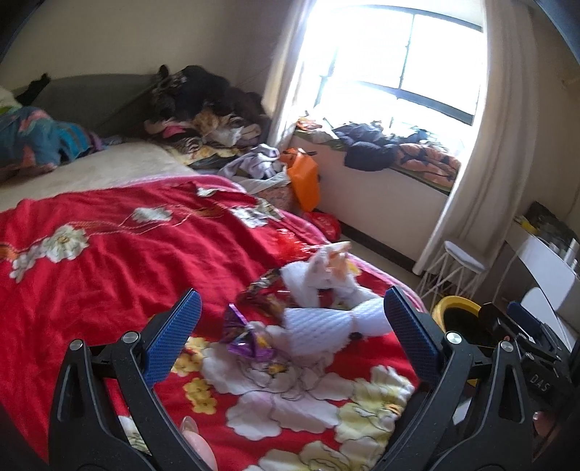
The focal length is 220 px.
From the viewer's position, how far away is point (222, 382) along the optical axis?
7.51 inches

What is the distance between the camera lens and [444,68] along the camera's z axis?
1.39m

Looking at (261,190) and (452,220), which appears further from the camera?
(261,190)

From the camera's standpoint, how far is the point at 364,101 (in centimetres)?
202.5

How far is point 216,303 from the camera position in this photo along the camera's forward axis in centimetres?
27.9

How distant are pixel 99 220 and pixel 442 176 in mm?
1726

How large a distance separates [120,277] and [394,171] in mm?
1624

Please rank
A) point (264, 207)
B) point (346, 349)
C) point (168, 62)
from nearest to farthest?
point (346, 349), point (264, 207), point (168, 62)

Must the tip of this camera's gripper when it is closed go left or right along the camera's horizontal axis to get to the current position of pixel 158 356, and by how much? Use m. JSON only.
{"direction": "left", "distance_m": 0.049}

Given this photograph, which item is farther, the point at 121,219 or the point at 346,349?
the point at 121,219

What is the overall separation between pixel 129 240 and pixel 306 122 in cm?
190.0

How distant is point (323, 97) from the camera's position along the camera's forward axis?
2154mm

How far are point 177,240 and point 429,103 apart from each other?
2.40m

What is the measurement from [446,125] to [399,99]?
0.57 meters

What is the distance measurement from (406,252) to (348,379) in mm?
1526

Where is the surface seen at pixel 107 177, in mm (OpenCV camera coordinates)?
(-753, -221, 674)

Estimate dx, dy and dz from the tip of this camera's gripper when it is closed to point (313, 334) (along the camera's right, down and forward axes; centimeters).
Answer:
(2.7, 8.0, 9.7)

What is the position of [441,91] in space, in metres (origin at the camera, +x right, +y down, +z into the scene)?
(1.515, -1.391, 1.519)

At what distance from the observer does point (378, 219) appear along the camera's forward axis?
5.268ft

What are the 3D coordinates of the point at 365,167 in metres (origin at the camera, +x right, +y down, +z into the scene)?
(0.557, -0.461, 1.528)

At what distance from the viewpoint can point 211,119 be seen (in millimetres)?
1446

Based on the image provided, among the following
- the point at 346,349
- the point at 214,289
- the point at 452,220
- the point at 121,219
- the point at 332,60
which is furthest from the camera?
the point at 332,60

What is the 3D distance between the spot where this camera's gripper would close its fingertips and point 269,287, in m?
0.18

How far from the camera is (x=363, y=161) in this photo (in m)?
1.51

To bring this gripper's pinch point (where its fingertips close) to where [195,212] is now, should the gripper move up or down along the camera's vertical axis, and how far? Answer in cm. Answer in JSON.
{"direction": "up", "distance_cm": 8.0}

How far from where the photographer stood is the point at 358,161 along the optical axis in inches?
61.00

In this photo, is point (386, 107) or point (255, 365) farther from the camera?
point (386, 107)
